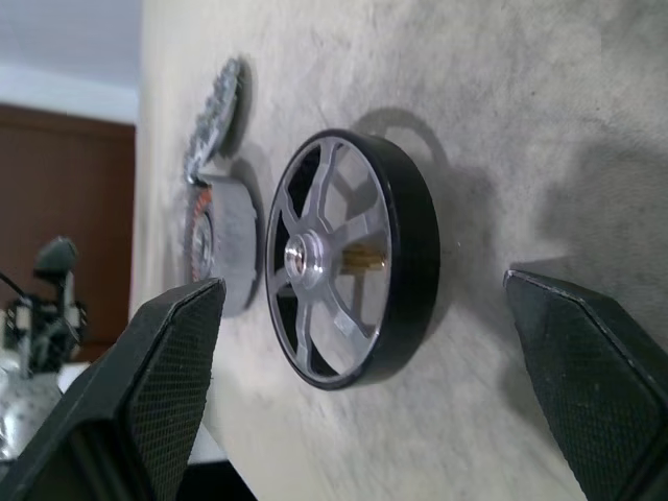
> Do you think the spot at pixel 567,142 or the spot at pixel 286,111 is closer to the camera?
the spot at pixel 567,142
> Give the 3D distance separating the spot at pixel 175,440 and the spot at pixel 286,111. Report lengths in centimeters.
17.4 cm
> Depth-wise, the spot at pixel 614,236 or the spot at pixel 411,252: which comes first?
the spot at pixel 614,236
